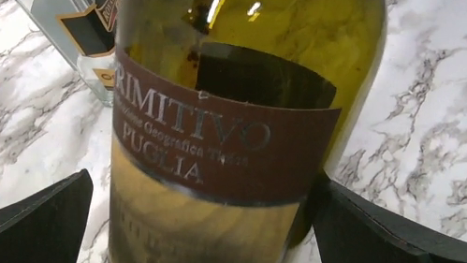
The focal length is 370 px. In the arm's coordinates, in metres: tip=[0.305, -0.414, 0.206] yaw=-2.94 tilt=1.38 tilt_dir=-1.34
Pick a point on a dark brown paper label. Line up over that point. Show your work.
Dark brown paper label: at (219, 150)
Spot straight below the gripper: (198, 183)
Error right in the picture ≈ 0.017 m
Error up in the picture ≈ -0.017 m (measured in the arm's xy plane; from this camera angle, the point appears above the landing spot)
Picture right, in the arm's axes = (cos(yaw), sin(yaw)) = (cos(-2.94), sin(-2.94)) = (-0.980, -0.200)
Picture up, in the arm's axes = (-sin(yaw), cos(yaw)) = (0.200, -0.980)
Move = error right * picture right + error up * picture up = 0.017 * (-0.980, -0.200) + (-0.017) * (0.200, -0.980) = (-0.020, 0.013) m
Goal = tip + move = (0.305, -0.414) + (-0.020, 0.013) = (0.285, -0.401) m
Length of the move = sqrt((-0.020)^2 + 0.013^2) = 0.024 m
Lined up before the move (within 0.02 m)? 0.024 >= 0.02, so no
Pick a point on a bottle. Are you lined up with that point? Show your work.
Bottle: at (251, 26)
Spot straight below the gripper: (198, 183)
Error right in the picture ≈ 0.026 m
Error up in the picture ≈ 0.004 m
Picture right, in the arm's axes = (cos(yaw), sin(yaw)) = (cos(-2.94), sin(-2.94)) = (-0.980, -0.200)
Picture up, in the arm's axes = (-sin(yaw), cos(yaw)) = (0.200, -0.980)
Move = error right * picture right + error up * picture up = 0.026 * (-0.980, -0.200) + 0.004 * (0.200, -0.980) = (-0.025, -0.009) m
Goal = tip + move = (0.305, -0.414) + (-0.025, -0.009) = (0.280, -0.423) m
Length of the move = sqrt((-0.025)^2 + (-0.009)^2) = 0.027 m
Lined up (within 0.02 m)? 0.027 >= 0.02, so no
